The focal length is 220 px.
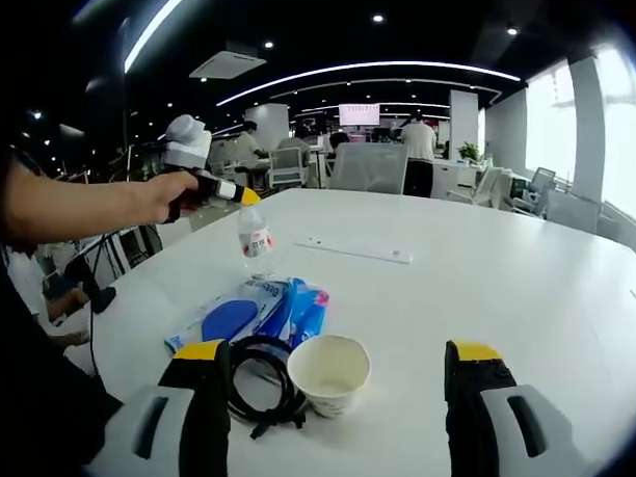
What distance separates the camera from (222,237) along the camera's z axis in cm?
67.3

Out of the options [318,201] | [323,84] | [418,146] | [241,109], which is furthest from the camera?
[241,109]

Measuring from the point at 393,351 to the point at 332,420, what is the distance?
0.416ft

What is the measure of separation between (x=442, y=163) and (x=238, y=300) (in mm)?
2956

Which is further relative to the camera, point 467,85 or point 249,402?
point 467,85

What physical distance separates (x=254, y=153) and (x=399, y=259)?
367.7 centimetres

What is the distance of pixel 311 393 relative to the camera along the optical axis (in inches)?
5.74

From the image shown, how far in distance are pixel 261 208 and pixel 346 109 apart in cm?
269.0

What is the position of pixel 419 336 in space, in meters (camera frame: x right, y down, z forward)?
(0.146, 0.142, 0.272)

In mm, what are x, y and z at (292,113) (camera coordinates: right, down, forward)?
(-770, -3580, 5564)

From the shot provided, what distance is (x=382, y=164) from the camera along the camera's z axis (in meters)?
1.10

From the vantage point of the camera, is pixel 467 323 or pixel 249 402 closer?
pixel 249 402

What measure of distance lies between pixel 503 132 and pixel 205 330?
5329 mm

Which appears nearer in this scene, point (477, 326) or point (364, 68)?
point (477, 326)

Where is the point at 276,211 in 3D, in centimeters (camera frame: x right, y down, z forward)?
(-16.5, -10.9, 87.1)

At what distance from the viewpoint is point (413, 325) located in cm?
29.3

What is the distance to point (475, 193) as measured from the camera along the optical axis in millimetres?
1561

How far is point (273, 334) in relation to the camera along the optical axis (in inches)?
11.31

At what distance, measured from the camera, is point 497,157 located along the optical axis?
10.859ft

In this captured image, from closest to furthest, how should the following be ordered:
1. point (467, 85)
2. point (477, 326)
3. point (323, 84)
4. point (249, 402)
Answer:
point (249, 402) → point (477, 326) → point (467, 85) → point (323, 84)

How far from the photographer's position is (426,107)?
4514mm

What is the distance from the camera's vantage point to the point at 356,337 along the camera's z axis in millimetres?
291

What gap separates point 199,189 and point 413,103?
243.56 inches
